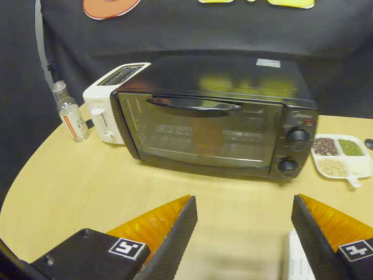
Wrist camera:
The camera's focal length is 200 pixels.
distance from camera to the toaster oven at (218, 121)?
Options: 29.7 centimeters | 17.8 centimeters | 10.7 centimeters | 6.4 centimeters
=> 29.7 centimeters
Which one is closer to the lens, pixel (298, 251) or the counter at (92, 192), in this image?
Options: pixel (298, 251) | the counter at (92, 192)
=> pixel (298, 251)
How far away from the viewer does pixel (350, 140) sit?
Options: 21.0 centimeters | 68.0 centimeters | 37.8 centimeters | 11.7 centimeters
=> 37.8 centimeters
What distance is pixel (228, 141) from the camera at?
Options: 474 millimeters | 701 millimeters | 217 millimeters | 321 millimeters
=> 321 millimeters
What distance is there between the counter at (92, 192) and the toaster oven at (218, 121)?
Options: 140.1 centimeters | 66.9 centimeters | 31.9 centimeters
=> 31.9 centimeters
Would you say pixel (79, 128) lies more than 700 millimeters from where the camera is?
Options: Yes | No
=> No
